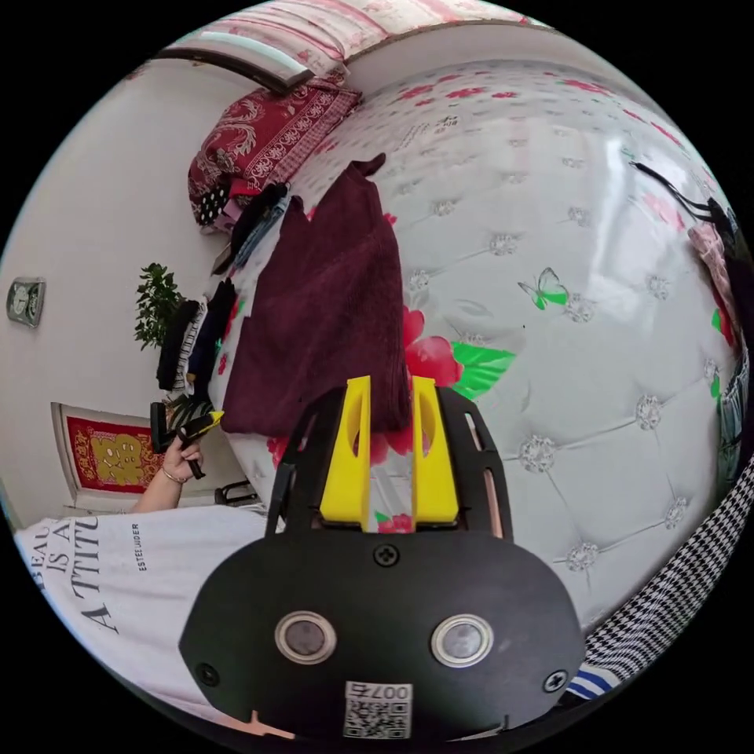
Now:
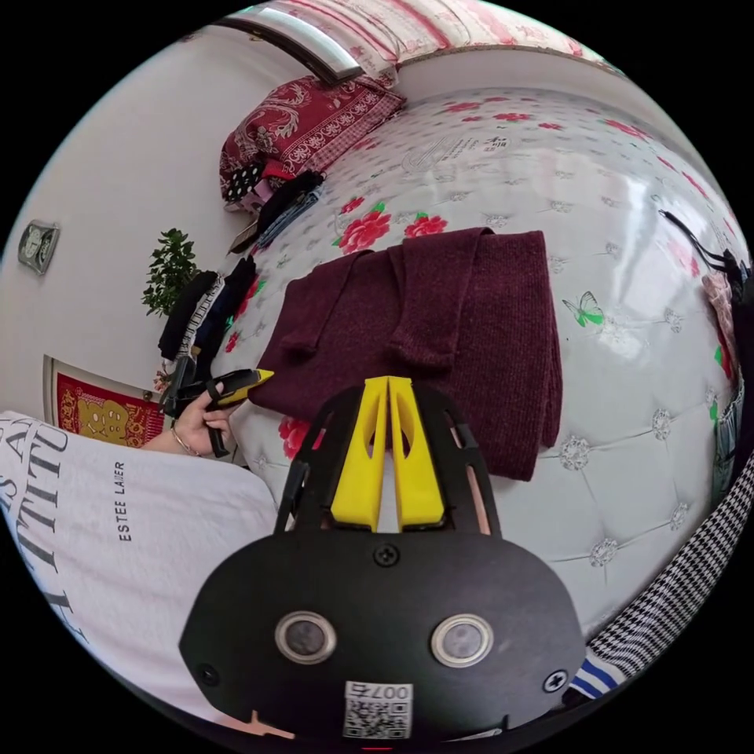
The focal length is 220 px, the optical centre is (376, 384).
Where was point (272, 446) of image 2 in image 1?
[265, 461]
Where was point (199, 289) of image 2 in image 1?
[184, 318]
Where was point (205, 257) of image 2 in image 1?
[187, 283]
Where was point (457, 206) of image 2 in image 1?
[406, 198]
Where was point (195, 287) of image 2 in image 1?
[180, 316]
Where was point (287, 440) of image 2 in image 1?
[275, 453]
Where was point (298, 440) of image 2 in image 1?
[284, 454]
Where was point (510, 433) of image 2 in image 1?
hidden
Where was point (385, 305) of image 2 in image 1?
[341, 315]
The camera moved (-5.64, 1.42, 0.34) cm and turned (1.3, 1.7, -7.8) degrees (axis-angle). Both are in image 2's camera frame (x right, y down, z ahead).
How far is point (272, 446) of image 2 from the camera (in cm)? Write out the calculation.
Same point in image 1: (265, 461)
Lens distortion: too large to triangulate
Depth by eye ≈ 37.3 cm
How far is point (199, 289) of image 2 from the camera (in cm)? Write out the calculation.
Same point in image 1: (184, 318)
Lens distortion: too large to triangulate
Depth by eye ≈ 56.1 cm
